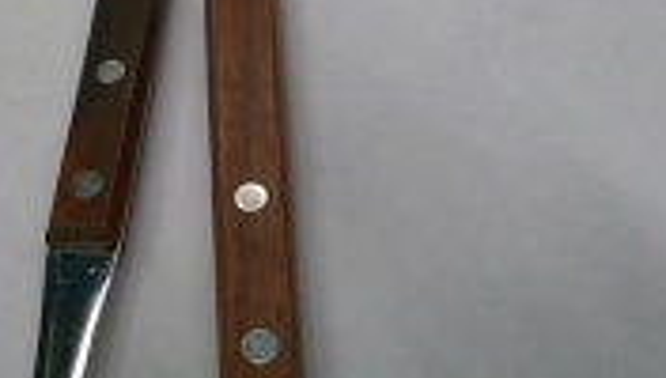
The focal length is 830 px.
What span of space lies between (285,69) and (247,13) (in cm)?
1.5

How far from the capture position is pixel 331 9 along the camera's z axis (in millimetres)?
182

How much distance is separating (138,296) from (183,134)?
35 mm

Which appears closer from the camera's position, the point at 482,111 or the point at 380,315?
the point at 380,315

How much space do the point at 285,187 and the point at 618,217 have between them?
0.060m

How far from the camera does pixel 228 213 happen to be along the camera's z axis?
0.468 ft

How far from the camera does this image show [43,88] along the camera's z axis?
0.169 metres

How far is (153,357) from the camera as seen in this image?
138mm

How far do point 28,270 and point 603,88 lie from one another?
0.116 metres

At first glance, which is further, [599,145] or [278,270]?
[599,145]

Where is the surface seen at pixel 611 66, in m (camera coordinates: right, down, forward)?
(0.057, -0.026, 0.171)

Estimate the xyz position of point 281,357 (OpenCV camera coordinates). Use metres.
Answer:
(-0.008, 0.026, 0.129)

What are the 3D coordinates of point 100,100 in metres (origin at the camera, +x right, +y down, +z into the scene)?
(-0.045, -0.017, 0.157)

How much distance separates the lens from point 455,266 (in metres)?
0.147

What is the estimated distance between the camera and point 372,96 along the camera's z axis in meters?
0.168

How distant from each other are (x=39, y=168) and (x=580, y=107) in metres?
0.107

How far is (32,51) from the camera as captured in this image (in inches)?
6.90

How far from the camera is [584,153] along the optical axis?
0.524ft

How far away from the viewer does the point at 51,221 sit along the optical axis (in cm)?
14.3

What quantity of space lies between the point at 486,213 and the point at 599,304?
0.024m
